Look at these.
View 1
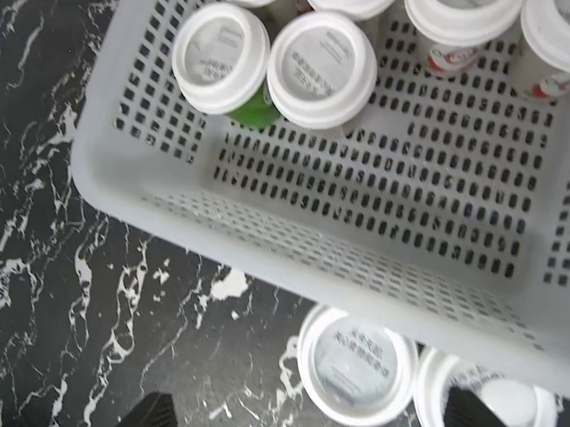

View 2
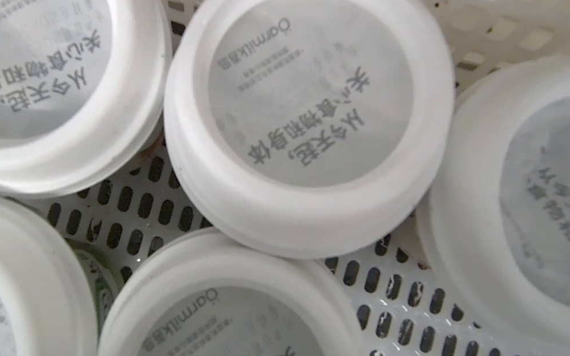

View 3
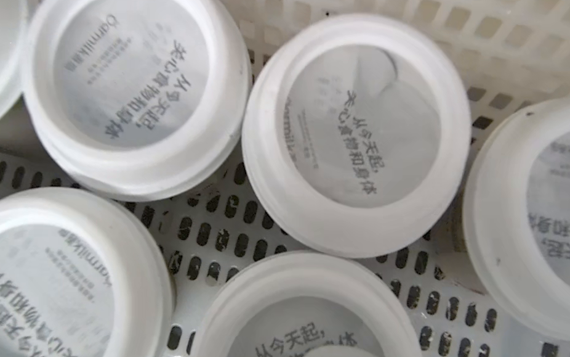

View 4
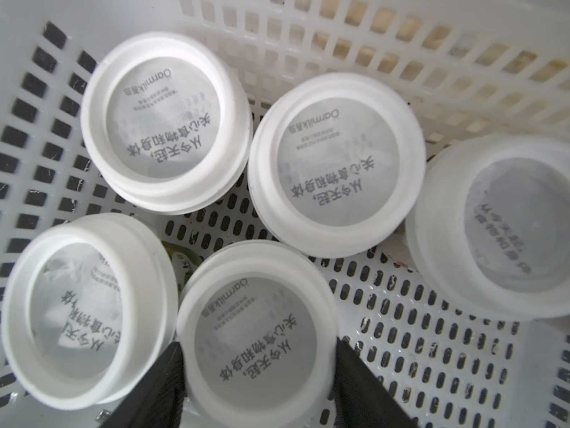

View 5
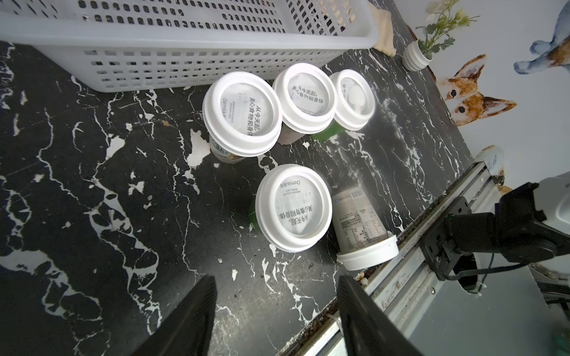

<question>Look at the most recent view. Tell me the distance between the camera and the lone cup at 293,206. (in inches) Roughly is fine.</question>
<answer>Roughly 7 inches.</answer>
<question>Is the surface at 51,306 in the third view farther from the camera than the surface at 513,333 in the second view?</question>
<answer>Yes.</answer>
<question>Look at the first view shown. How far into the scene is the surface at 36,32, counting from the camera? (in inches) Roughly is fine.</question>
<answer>Roughly 17 inches.</answer>
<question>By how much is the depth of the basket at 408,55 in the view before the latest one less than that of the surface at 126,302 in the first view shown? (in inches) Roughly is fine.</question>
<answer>9 inches.</answer>
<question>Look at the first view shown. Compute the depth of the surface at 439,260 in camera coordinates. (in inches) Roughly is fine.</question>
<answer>Roughly 11 inches.</answer>
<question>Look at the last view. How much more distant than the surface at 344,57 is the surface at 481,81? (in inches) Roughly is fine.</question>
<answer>Roughly 5 inches.</answer>
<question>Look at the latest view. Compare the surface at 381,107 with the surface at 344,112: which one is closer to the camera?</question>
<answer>The surface at 344,112.</answer>
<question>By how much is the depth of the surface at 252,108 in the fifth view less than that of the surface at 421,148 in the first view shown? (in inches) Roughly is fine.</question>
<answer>4 inches.</answer>
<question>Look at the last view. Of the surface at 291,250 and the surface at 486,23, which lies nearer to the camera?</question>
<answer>The surface at 291,250.</answer>
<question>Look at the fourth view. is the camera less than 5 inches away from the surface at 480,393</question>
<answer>No.</answer>
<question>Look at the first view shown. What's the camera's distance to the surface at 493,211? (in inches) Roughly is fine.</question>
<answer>Roughly 10 inches.</answer>
